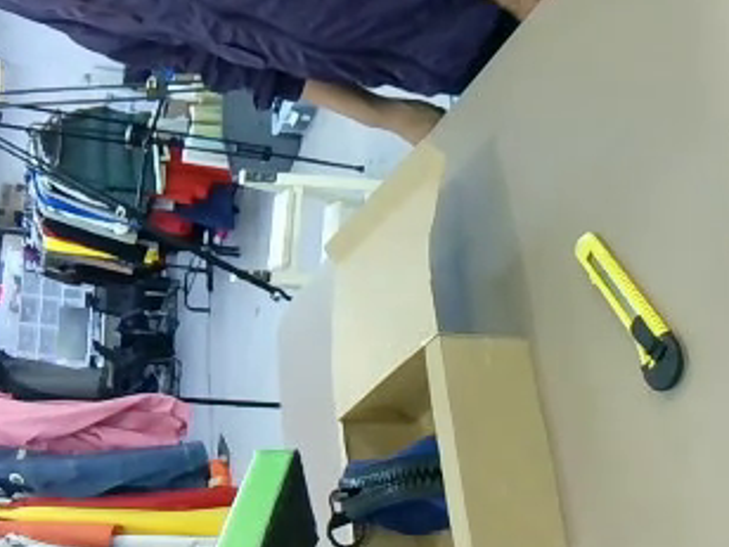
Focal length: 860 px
Q: Which is the more distant of the surface at (178, 287) and the surface at (611, 481)?
A: The surface at (178, 287).
Q: Please compute the straight-line distance between the surface at (178, 287) and the surface at (675, 219). Answer in centimeters.
A: 656.8 cm.
Q: am i right that the surface at (112, 150) is further from camera than the surface at (5, 268)
Reply YES or NO.
A: NO.
